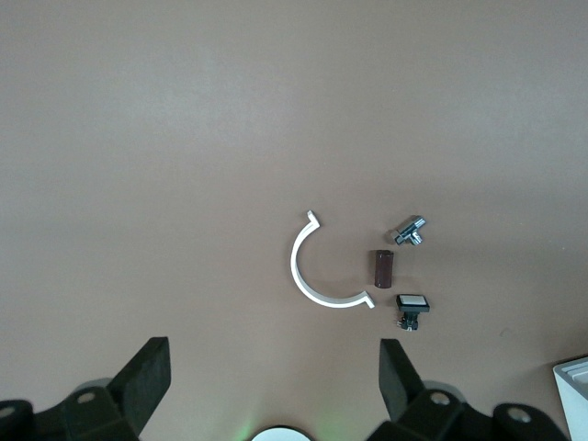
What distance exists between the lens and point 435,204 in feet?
1.944

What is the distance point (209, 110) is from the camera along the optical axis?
0.581 m

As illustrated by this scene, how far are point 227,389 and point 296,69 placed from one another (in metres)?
0.602

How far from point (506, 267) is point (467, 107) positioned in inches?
11.06

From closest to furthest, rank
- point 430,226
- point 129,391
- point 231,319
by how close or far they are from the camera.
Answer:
point 129,391 → point 430,226 → point 231,319

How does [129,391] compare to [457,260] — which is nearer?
[129,391]

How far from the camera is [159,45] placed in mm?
563

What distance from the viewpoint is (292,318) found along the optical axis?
2.152 ft

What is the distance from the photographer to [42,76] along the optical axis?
0.585 meters

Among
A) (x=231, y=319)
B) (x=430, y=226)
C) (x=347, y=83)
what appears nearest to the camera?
(x=347, y=83)

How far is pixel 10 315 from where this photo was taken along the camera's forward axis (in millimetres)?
693

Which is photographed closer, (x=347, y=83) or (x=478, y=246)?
(x=347, y=83)

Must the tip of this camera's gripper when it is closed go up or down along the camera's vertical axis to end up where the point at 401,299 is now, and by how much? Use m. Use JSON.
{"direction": "down", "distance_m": 0.067}

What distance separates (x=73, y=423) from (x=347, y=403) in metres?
0.685

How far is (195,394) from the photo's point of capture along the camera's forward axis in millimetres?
707

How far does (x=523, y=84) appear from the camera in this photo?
0.543 m

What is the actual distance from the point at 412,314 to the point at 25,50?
781 mm

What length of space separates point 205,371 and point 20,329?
0.376 m

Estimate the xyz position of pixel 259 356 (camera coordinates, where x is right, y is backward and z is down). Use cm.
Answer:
(-7.1, -67.8, 25.1)

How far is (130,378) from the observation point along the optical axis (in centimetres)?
11.6

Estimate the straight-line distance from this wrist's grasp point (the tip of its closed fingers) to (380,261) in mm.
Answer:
458

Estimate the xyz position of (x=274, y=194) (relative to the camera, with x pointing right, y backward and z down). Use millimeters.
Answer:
(-38, -606, -51)

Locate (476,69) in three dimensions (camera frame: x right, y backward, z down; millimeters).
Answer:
(275, -542, -238)

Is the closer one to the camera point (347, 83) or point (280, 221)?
point (347, 83)

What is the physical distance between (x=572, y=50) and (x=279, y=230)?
0.525m

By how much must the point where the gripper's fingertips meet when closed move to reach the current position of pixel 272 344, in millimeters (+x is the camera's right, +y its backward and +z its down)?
(-36, -507, 165)

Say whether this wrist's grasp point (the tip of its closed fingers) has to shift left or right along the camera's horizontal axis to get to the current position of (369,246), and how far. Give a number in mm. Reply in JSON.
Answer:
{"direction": "right", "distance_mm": 136}
